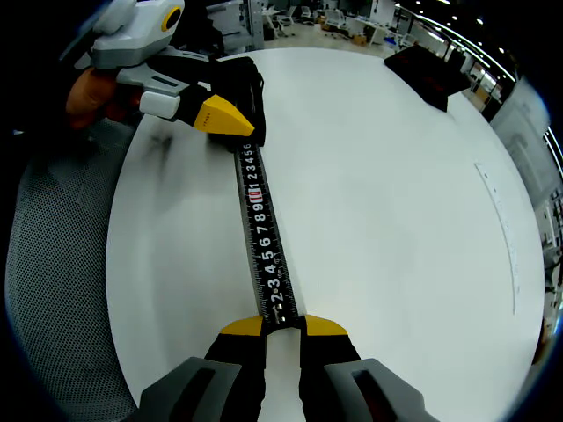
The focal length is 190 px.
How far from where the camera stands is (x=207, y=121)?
12.6cm

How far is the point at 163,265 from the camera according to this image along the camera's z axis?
0.141 meters

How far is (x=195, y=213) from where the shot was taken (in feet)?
0.519

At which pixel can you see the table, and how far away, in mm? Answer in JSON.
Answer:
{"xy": [378, 194], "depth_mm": 161}

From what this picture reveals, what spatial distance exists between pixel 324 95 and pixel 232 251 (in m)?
0.244

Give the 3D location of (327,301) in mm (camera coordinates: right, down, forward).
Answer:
(33, 58, 130)

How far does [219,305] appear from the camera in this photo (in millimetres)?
130

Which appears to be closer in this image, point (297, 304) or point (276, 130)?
point (297, 304)

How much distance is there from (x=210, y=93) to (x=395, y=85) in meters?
0.361

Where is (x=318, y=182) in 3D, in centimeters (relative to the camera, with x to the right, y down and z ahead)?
(3.1, -3.8, 16.6)

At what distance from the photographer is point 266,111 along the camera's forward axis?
0.209m

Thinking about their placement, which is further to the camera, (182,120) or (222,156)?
(222,156)

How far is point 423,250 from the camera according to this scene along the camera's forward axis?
14.0cm

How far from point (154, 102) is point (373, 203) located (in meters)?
0.208

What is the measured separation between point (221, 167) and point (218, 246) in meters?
0.082

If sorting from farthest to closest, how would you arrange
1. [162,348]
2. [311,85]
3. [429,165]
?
1. [311,85]
2. [429,165]
3. [162,348]

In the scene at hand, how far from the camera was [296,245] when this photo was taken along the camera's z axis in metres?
0.146

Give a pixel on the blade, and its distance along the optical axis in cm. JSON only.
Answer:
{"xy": [261, 238], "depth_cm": 12.4}

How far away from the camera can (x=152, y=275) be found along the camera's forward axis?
13.7cm
